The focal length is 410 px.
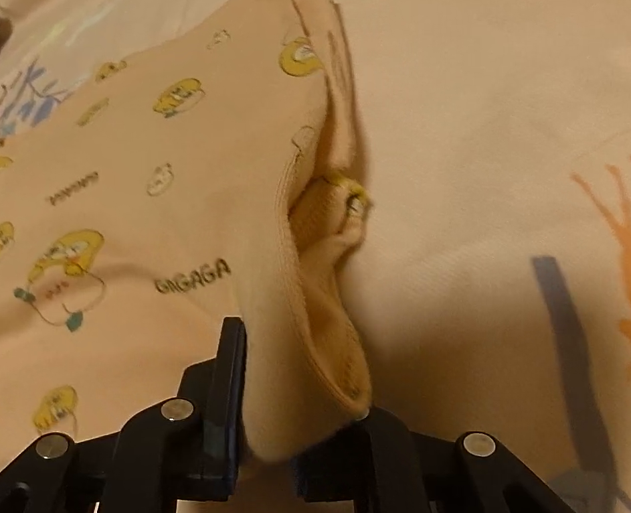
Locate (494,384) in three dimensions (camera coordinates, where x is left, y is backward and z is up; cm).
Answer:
(-4.4, -9.0, -3.1)

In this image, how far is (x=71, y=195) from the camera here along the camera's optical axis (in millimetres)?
155

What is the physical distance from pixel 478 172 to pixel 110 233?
0.13 metres

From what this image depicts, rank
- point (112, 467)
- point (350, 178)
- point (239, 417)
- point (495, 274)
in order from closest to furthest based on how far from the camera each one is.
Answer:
point (112, 467), point (239, 417), point (495, 274), point (350, 178)

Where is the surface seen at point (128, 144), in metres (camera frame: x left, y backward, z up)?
(0.078, -0.154, 0.046)

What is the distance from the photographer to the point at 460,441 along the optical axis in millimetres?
73

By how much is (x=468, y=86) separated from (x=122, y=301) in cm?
14.2

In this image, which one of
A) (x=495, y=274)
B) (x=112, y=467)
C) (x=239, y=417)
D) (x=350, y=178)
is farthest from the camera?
(x=350, y=178)

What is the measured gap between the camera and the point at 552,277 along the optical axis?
96mm

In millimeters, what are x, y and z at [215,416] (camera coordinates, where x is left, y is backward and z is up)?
(19, -77, -33)

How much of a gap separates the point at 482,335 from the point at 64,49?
15.85 inches

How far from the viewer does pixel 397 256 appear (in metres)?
0.11

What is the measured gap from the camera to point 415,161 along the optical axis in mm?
124

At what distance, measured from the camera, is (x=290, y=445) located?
0.07 m

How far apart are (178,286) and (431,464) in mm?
91

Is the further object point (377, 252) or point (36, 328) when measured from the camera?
point (36, 328)

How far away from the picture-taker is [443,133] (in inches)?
4.94

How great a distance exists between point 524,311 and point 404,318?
0.03m

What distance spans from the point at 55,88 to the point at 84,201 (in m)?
0.20

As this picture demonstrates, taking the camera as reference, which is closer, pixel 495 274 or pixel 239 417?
pixel 239 417

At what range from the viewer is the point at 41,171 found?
0.17 m

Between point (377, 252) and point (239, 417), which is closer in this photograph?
point (239, 417)

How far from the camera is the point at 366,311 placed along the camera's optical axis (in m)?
0.11
